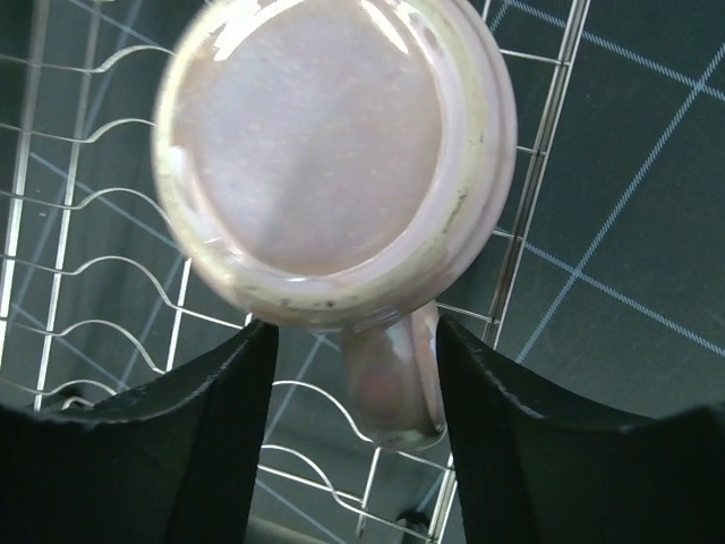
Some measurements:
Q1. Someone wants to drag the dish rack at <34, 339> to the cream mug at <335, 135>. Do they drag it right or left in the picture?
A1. Right

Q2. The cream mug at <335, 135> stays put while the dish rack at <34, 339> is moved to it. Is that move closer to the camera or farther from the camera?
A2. Closer

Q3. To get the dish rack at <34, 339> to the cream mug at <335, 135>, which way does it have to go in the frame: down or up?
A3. Up

